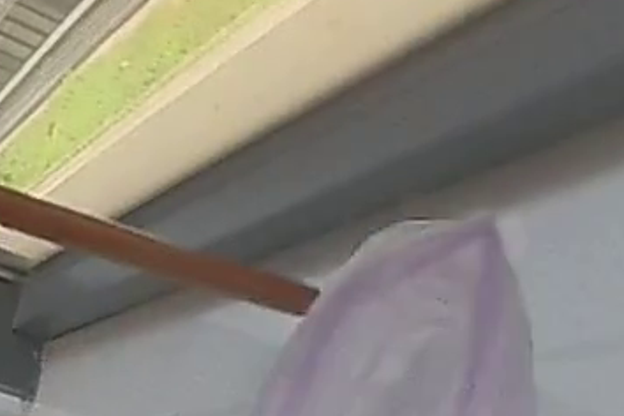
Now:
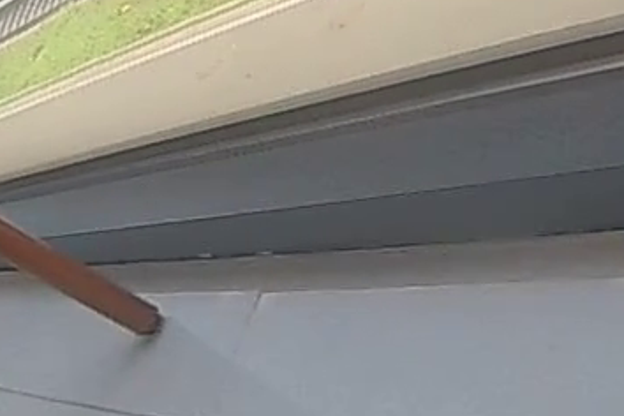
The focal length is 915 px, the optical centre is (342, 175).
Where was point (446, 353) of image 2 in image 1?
out of view
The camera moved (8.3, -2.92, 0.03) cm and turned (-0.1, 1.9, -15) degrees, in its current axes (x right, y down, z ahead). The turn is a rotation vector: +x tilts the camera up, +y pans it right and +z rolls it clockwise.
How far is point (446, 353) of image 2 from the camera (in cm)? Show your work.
Same point in image 1: out of view, so can't triangulate
Depth by eye ≈ 51.3 cm
